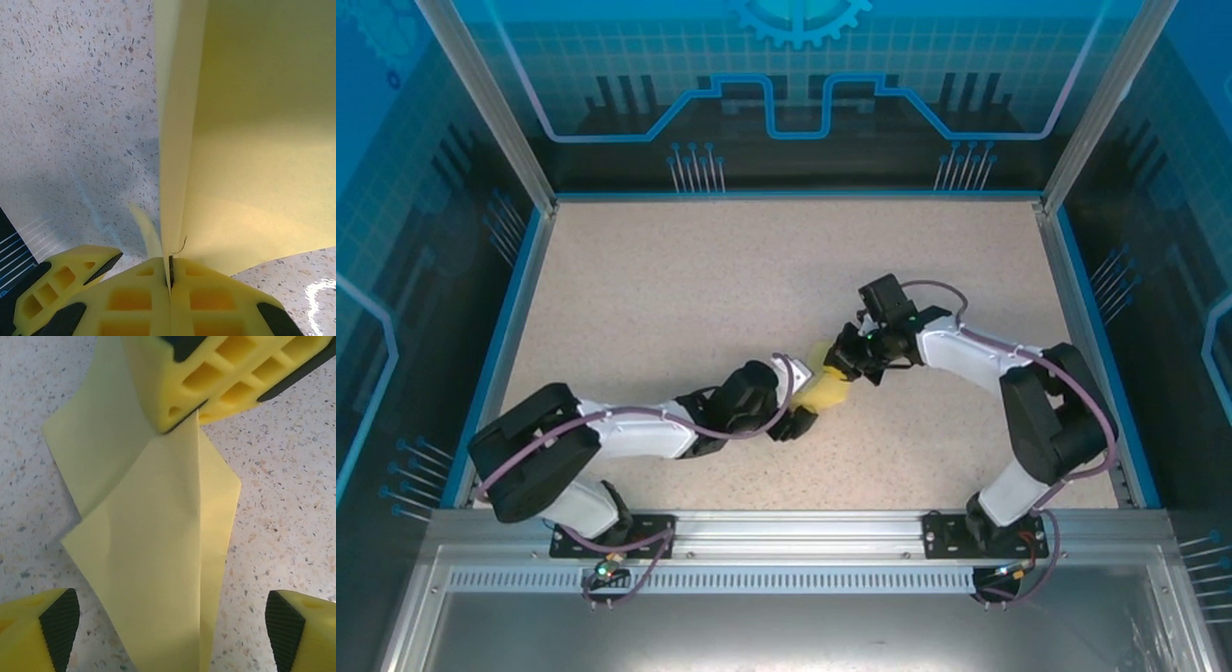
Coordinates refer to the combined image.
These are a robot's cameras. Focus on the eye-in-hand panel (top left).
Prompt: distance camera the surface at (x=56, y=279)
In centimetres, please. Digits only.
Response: 15.2

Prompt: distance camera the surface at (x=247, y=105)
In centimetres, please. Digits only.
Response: 11.2

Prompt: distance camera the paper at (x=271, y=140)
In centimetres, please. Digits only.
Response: 11.3

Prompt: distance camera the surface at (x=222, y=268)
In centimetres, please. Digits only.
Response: 17.2

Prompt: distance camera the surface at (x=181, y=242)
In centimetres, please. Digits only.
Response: 17.5

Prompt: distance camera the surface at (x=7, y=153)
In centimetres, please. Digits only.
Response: 36.2

